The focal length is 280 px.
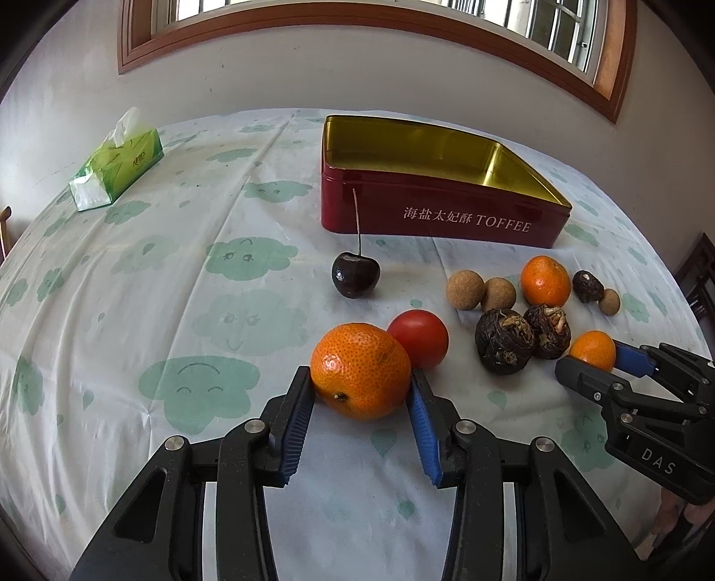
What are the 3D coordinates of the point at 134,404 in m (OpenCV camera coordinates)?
(-0.120, 0.055, 0.103)

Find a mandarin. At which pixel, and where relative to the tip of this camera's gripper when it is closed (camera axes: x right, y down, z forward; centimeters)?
(360,371), offset (0.1, -1.0, -3.5)

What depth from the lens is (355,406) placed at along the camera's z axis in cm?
9.8

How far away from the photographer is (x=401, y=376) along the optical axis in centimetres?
10.1

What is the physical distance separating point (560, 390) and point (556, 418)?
0.067 feet

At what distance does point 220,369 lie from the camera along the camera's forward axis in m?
0.126

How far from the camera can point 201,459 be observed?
61 millimetres

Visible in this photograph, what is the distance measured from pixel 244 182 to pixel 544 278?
0.280 meters

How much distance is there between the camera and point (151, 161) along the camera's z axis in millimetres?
273

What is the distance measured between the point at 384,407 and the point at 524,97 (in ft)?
2.763

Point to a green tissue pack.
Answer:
(117, 166)

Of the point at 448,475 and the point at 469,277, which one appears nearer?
the point at 448,475

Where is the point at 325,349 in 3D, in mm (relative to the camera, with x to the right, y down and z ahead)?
(-13, 18, 103)

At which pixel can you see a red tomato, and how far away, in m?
(418, 338), 0.122 m

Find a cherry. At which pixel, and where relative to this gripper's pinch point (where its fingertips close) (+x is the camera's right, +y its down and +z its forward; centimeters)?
[355,274], offset (-0.2, -5.0, 2.0)

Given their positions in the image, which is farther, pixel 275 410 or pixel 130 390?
pixel 130 390

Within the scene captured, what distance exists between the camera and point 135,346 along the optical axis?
0.124 metres

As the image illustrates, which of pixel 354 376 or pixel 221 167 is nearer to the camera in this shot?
pixel 354 376

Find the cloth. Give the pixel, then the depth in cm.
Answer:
[179,277], 16.0 cm

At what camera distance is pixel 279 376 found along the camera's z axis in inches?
5.04

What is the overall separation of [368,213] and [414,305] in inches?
2.91

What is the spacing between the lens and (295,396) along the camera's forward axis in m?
0.092
